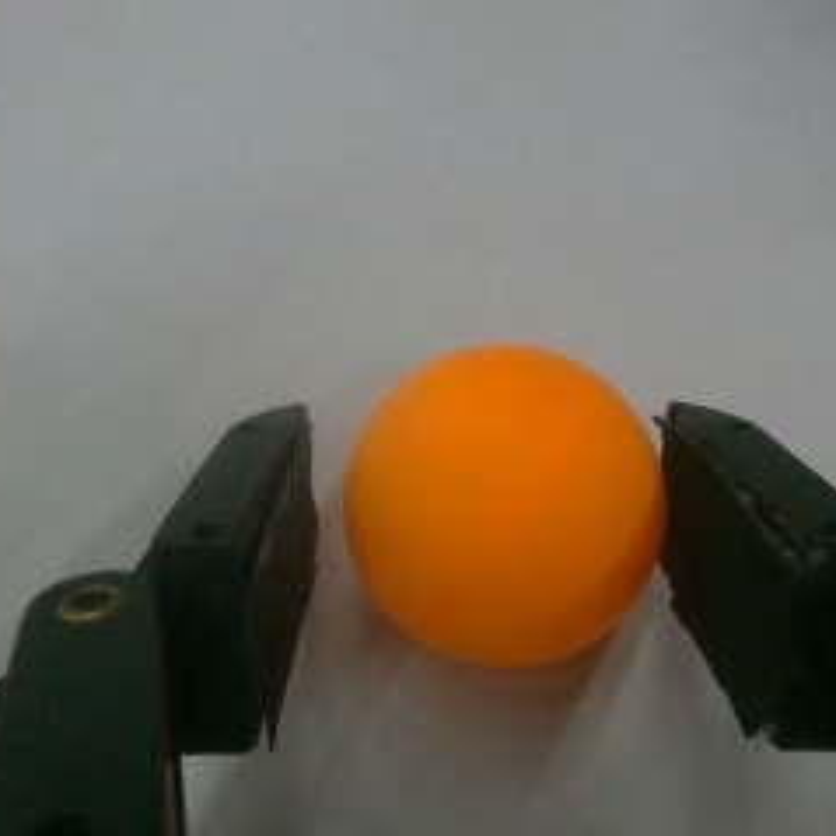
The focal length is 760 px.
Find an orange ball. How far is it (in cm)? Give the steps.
Location: (501, 477)
Edges: (505, 348), (505, 666)
Size in pixels = 666 - 348 = 318 px
Actual size ~ 3.8 cm
Depth = focal length * actual size / size in pixels = 760 * 3.8 / 318 = 9.1 cm
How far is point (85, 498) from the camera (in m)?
0.116
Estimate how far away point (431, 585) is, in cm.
8.6
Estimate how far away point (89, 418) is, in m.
0.124
